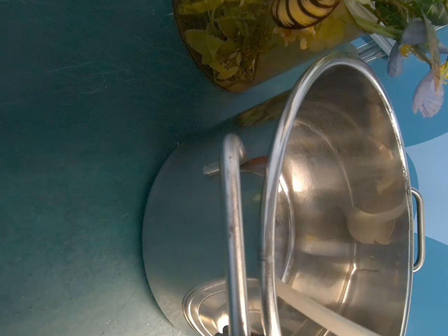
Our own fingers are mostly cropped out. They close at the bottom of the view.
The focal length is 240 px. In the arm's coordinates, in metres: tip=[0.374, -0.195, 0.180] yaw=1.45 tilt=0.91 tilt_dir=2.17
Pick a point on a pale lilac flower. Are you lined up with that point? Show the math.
Pale lilac flower: at (443, 70)
Spot straight below the gripper: (247, 330)
Gap right in the picture ≈ 0.174 m
Gap up in the picture ≈ 0.150 m
Picture right, in the arm's axes = (cos(yaw), sin(yaw)) = (cos(1.45), sin(1.45)) = (0.121, 0.993)
Picture up, in the arm's axes = (-sin(yaw), cos(yaw)) = (-0.993, 0.121)
Move = gap right × picture right + gap up × picture up = 0.174 × (0.121, 0.993) + 0.150 × (-0.993, 0.121) = (-0.128, 0.191) m
Goal = tip + move = (0.374, -0.195) + (-0.128, 0.191) = (0.246, -0.004) m
Distance to move = √((-0.128)² + 0.191²) = 0.230 m
Lined up (within 0.02 m)? 0.230 ≥ 0.02, so no
